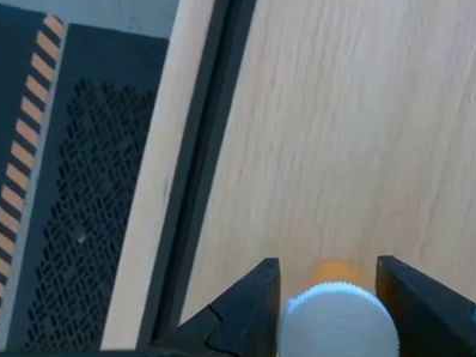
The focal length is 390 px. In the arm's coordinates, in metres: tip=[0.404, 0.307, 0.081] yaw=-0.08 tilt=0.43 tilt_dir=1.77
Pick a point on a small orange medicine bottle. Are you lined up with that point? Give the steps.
Small orange medicine bottle: pixel (339, 343)
Spot straight below the gripper: (327, 275)
Offset right in the image ≈ 0.004 m
Offset up in the image ≈ -0.010 m
Image right, in the arm's axes = (cos(yaw), sin(yaw)) = (cos(-0.08), sin(-0.08)) = (0.997, -0.080)
Image up, in the arm's axes = (-sin(yaw), cos(yaw)) = (0.080, 0.997)
Move = offset right * image right + offset up * image up = 0.004 * (0.997, -0.080) + (-0.010) * (0.080, 0.997) = (0.003, -0.010) m
Goal = tip + move = (0.404, 0.307) + (0.003, -0.010) = (0.407, 0.297) m
Length of the move = sqrt(0.003^2 + (-0.010)^2) = 0.010 m
Lined up (within 0.02 m)? 0.010 < 0.02, so yes
